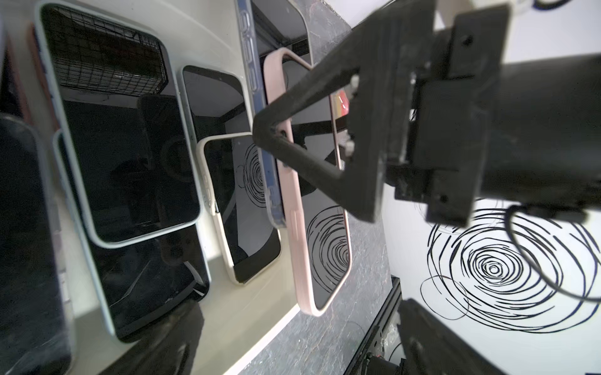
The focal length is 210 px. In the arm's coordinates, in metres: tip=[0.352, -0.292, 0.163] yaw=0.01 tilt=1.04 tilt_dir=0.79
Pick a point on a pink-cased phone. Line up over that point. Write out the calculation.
Pink-cased phone: pixel (274, 78)
Where the gripper would land: (180, 273)
Error right in the image: about -0.005 m, ignoring height (the point only appears right of the landing spot because of the viewpoint)
Error up in the image: about 0.113 m
Image right, in the arm's axes = (cos(yaw), sin(yaw)) = (cos(0.01), sin(0.01)) = (1.000, 0.010)
Image up, in the arm's axes = (-sin(yaw), cos(yaw)) = (-0.010, 1.000)
Move = error right * image right + error up * image up = -0.005 * (1.000, 0.010) + 0.113 * (-0.010, 1.000) = (-0.006, 0.113) m
Goal = tip + move = (0.352, -0.292) + (-0.006, 0.113) = (0.346, -0.179) m
Distance to move = sqrt((-0.006)^2 + 0.113^2) = 0.113 m
Lined up to begin with (within 0.02 m)? 0.113 >= 0.02, so no
